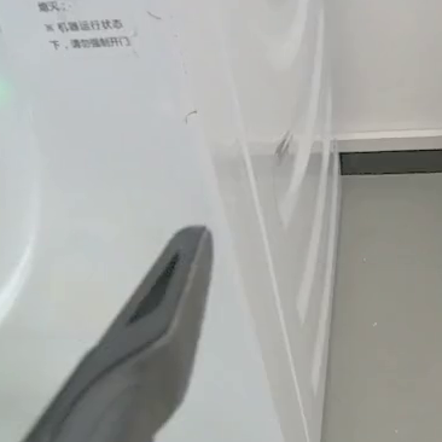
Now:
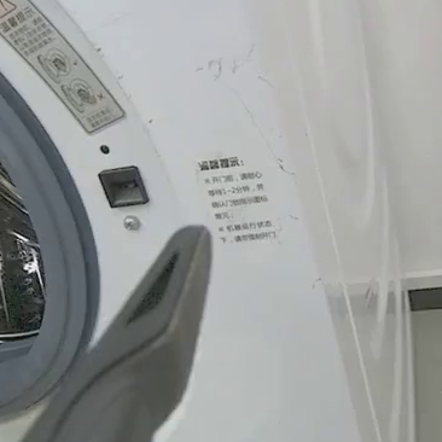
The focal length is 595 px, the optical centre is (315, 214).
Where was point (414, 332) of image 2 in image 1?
[342, 196]
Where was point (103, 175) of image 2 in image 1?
out of view
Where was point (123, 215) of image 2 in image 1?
out of view
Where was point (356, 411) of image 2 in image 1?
[246, 282]
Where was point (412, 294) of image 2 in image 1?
[344, 156]
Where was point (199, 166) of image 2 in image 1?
out of view
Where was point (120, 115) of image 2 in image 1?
out of view
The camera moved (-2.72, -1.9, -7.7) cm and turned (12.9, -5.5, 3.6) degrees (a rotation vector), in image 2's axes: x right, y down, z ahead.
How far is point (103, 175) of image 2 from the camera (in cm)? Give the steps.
Same point in image 1: out of view, so can't triangulate
Depth ≈ 31.7 cm
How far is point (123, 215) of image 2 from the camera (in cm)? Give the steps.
Same point in image 1: out of view, so can't triangulate
Depth ≈ 33.2 cm
